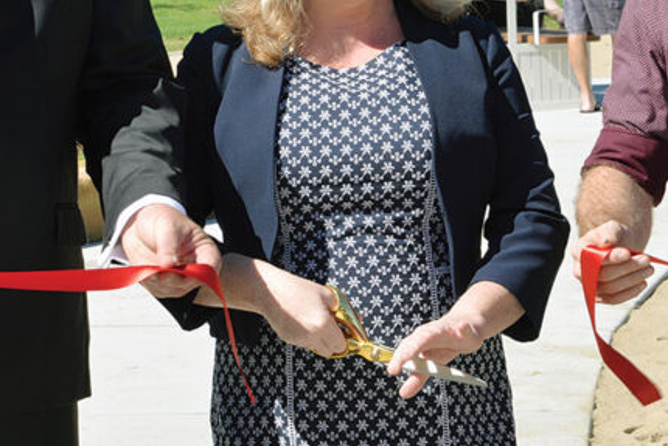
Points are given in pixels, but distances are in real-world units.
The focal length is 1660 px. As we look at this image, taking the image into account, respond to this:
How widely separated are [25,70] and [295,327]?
2.11ft

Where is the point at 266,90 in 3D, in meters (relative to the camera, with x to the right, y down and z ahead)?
(-0.13, -0.25, 3.10)

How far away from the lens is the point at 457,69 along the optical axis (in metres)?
3.10

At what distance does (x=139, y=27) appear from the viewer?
9.87 ft

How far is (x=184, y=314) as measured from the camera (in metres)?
3.07

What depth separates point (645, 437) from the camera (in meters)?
6.10

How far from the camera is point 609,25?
1298cm

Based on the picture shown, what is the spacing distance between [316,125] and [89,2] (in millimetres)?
472

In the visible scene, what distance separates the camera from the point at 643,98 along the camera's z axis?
3119mm

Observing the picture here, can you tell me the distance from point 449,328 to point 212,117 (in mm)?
634

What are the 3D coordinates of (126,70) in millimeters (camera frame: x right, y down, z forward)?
(-370, -271, 2947)

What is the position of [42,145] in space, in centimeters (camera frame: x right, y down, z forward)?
(-50, -13, 286)

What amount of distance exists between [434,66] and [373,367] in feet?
1.87

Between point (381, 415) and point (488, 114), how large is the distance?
591 mm

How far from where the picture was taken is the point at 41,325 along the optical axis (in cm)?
289

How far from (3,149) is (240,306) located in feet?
1.66

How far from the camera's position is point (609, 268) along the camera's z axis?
294 cm

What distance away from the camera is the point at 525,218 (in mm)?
3073
